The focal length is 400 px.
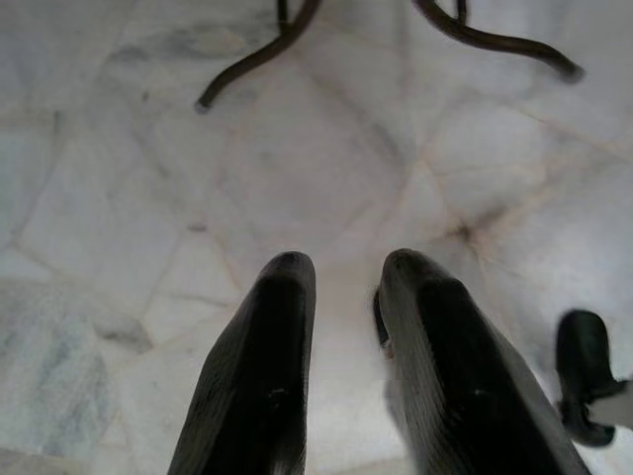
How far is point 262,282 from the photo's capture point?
0.249ft

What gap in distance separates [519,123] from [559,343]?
0.359 m

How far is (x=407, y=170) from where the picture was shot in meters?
0.681

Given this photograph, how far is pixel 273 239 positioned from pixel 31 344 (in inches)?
21.36

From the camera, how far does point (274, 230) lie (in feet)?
2.342

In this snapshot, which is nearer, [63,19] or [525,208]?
[525,208]

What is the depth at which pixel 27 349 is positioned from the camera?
0.794m

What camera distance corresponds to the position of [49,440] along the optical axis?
2.514 ft

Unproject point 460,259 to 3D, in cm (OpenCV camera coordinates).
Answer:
(23.0, 3.9, 65.4)

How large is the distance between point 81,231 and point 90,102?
27.4 centimetres

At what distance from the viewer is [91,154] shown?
83.7cm

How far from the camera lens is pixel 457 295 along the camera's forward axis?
0.071m

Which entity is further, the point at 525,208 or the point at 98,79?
the point at 98,79

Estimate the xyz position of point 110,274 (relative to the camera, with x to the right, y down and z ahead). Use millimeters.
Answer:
(-410, 76, 782)

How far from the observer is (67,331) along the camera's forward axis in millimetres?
782

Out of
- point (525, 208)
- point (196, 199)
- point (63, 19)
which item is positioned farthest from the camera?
point (63, 19)

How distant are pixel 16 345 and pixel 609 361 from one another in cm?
106.0

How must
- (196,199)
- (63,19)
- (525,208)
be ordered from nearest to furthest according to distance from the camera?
(525,208)
(196,199)
(63,19)

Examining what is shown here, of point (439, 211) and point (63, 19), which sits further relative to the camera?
point (63, 19)

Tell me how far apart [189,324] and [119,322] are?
148 mm

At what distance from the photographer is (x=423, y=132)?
0.684 m

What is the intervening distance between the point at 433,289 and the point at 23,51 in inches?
44.02

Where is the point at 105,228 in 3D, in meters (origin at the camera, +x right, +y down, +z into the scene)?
(-0.432, -0.015, 0.807)
